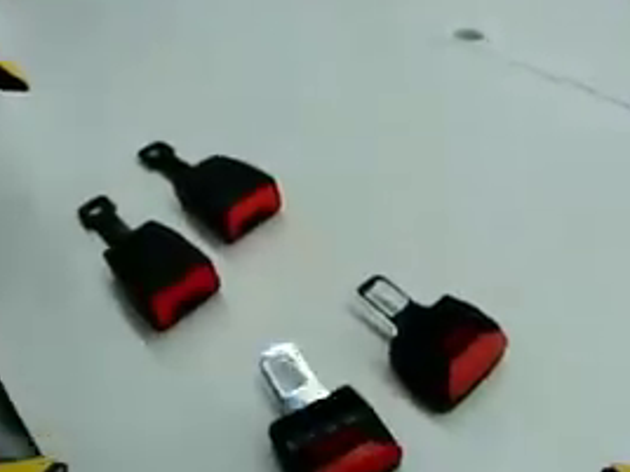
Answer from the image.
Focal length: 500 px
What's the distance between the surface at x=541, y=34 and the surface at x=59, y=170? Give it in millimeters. around 625 mm
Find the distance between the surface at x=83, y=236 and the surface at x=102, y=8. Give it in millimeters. around 704 mm
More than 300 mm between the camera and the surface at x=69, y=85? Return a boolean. true
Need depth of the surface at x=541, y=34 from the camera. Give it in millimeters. around 601 mm
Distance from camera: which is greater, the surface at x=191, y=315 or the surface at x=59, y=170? the surface at x=59, y=170
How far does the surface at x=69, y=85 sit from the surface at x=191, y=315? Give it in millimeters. around 448 mm
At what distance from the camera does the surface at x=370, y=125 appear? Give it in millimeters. around 443 mm
